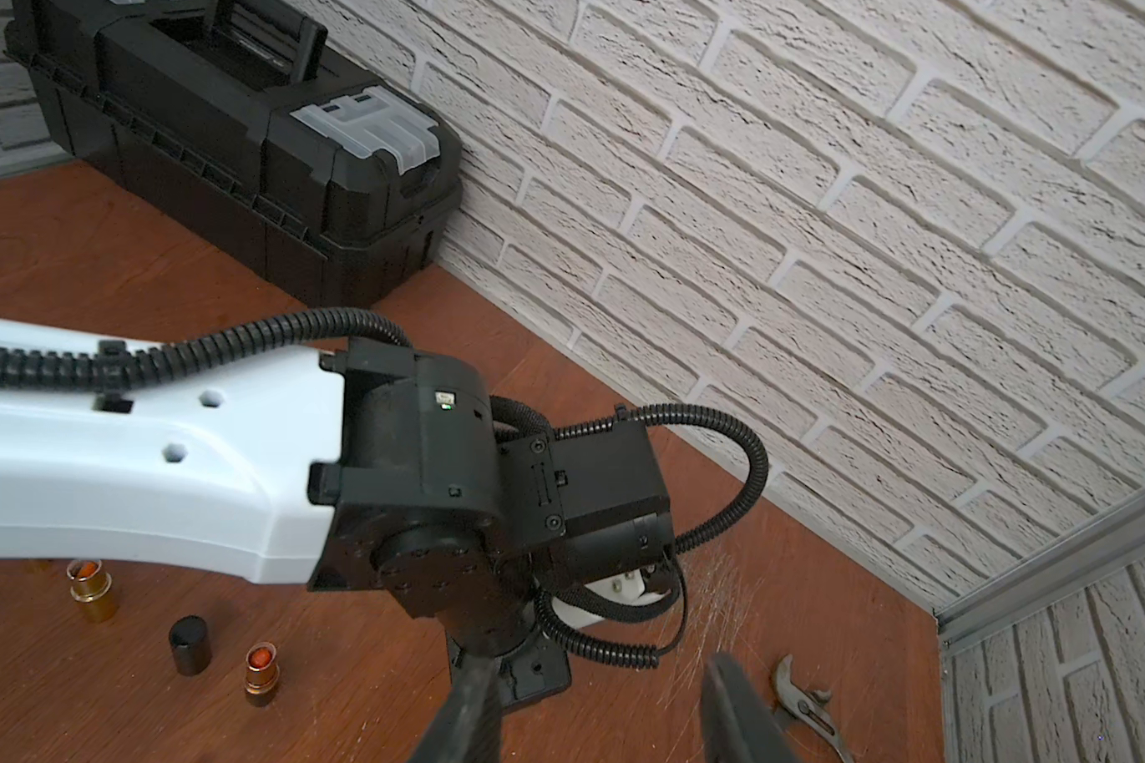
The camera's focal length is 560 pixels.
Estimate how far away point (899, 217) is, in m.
0.53
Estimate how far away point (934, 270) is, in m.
0.54
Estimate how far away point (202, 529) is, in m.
0.16
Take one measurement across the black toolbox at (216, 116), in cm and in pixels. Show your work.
Actual span ≈ 24.2 cm
Endpoints: (158, 207), (288, 7)
Span in the image = √((288 - 158)² + (207 - 7)²) = 239 px
